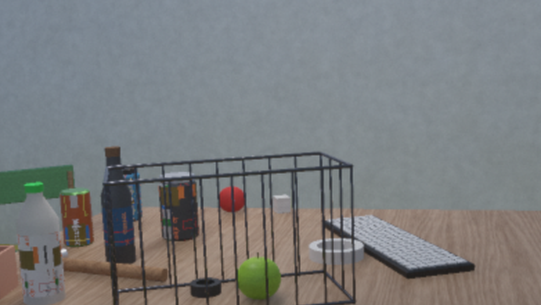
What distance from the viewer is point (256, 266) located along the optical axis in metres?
1.11

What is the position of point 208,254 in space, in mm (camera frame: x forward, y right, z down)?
(1416, -128, 210)

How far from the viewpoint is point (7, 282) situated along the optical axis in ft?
3.96

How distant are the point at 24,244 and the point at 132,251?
27.7 centimetres

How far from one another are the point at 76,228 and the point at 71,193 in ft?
0.25

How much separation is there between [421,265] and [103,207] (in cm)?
61.0

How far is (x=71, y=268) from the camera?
131.2 centimetres

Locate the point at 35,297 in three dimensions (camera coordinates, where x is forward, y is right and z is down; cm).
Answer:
(113.5, -39.0, 24.1)

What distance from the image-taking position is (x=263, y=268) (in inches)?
43.54

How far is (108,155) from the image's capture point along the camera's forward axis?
1.34 meters

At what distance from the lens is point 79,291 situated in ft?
3.95

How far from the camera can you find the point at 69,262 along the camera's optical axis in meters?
1.31

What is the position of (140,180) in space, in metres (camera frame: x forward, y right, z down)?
(1.000, -0.188, 0.042)

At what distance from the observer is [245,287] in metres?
1.11

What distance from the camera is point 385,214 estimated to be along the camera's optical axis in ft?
5.66
